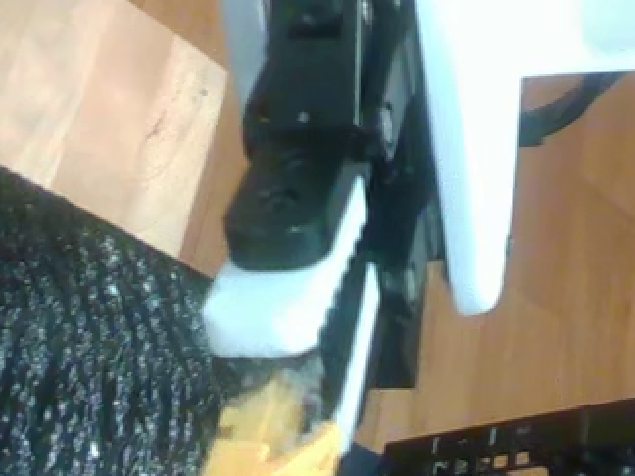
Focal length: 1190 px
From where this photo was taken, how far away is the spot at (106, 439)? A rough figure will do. 54 cm
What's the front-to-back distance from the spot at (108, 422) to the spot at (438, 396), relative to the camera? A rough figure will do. 133 cm
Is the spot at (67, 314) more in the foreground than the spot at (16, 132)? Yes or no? yes
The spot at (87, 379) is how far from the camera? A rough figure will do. 54 cm
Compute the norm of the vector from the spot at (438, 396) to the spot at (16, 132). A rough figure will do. 131 cm
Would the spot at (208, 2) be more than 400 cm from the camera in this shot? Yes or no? no
